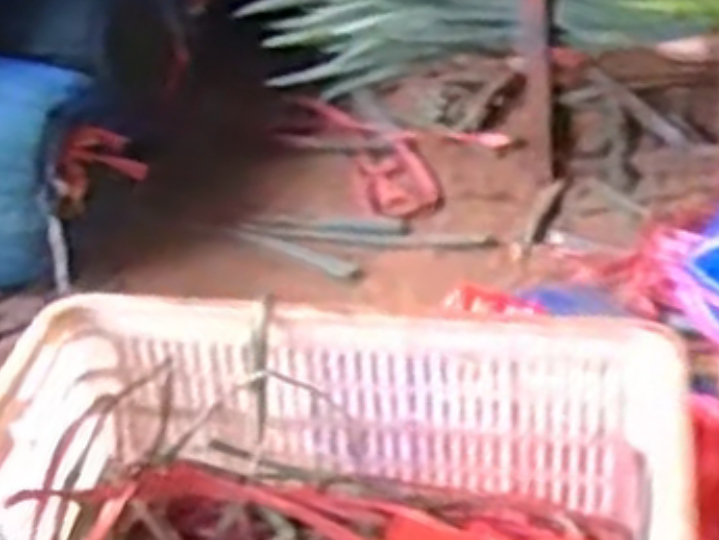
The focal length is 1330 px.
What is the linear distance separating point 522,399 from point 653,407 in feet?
0.333

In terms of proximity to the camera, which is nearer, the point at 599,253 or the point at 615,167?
the point at 599,253

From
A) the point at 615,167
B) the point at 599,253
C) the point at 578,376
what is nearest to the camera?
the point at 578,376

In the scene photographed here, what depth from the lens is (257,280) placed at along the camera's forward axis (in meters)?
1.603

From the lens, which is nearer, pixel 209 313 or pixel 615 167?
pixel 209 313

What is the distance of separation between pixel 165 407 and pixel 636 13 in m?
0.928

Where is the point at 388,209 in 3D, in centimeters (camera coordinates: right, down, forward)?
(3.9, -8.2, 181.1)

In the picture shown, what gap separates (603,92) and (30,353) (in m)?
1.218

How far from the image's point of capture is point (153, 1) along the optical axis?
6.033 ft

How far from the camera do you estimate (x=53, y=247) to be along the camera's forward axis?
156.9 centimetres

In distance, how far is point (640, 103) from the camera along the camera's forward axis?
197.9cm

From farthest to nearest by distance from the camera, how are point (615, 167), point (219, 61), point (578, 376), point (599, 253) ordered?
point (219, 61) → point (615, 167) → point (599, 253) → point (578, 376)

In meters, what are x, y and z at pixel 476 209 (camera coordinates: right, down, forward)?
(0.154, -0.080, 1.785)

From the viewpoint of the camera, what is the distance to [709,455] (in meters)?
1.038

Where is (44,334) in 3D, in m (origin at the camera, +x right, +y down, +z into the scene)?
(-0.261, 0.053, 1.084)

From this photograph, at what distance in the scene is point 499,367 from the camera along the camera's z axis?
3.450 feet

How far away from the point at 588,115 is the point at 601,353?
40.13 inches

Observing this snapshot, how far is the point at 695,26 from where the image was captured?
1724 millimetres

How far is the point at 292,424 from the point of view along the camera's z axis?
3.617 ft

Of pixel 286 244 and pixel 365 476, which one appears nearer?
pixel 365 476

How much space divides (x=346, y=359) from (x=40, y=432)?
0.256 m

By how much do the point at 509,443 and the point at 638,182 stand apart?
0.782 metres

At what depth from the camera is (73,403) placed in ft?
3.600
